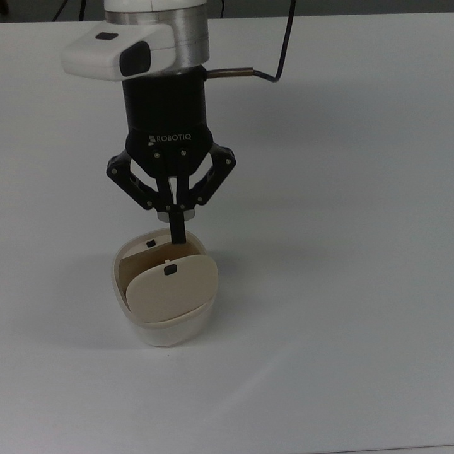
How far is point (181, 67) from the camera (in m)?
0.486
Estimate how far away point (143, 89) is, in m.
0.484
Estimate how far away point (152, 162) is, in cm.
52.9
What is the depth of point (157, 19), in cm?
44.8
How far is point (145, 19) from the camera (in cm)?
44.8
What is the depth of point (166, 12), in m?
0.447
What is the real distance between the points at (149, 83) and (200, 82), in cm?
4.9
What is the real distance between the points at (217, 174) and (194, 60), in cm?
11.6
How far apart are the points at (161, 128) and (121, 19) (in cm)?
9.5
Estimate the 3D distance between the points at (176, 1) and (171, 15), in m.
0.011
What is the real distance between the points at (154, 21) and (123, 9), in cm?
2.8
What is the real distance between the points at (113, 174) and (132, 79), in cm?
9.4
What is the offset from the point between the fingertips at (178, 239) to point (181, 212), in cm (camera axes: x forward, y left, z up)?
-2.6, -0.5, 2.7
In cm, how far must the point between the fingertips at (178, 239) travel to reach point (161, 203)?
5.1
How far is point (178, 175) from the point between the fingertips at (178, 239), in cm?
8.0
